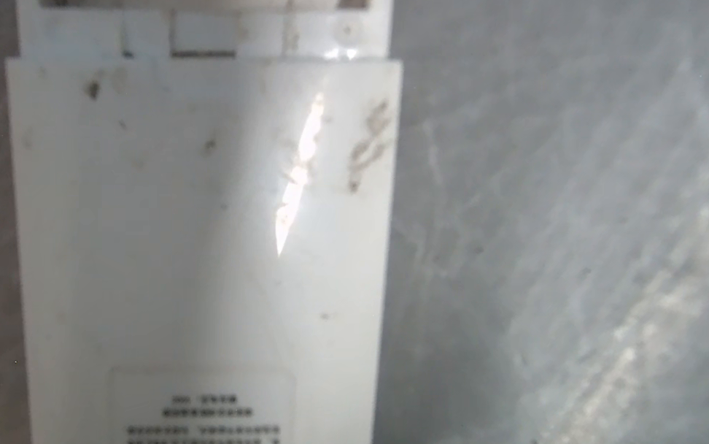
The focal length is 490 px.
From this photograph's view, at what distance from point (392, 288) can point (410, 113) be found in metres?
0.028

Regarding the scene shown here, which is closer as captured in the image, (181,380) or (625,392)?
(181,380)

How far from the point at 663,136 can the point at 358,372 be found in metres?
0.053

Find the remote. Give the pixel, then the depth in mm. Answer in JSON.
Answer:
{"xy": [200, 265], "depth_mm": 68}

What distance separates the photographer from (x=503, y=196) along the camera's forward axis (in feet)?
0.290

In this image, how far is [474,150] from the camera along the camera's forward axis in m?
0.087

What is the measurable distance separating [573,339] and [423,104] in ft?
0.139

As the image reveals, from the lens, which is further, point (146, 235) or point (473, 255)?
point (473, 255)

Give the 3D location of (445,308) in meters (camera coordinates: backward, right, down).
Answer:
(-0.092, 0.014, 0.014)

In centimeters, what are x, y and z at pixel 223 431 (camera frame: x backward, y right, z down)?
(-7.3, -2.0, 3.0)

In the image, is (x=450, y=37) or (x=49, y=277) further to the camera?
(x=450, y=37)

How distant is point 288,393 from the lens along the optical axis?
75 millimetres

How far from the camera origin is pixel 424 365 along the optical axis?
0.308 ft

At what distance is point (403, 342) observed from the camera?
9.3 cm

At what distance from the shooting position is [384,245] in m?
0.075

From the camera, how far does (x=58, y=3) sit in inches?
2.49

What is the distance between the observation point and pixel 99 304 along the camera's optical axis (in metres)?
0.065
